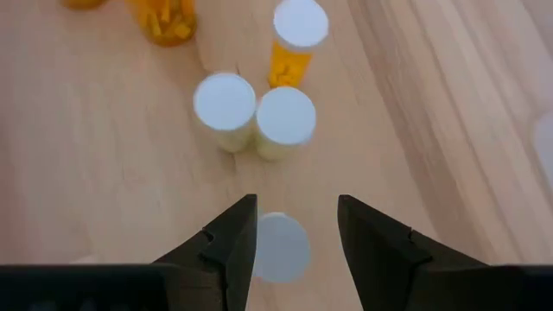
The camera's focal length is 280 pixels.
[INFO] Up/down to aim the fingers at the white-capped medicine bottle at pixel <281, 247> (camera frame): down
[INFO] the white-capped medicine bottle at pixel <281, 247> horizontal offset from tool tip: 0.008 metres left
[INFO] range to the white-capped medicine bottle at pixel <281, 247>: 0.112 metres
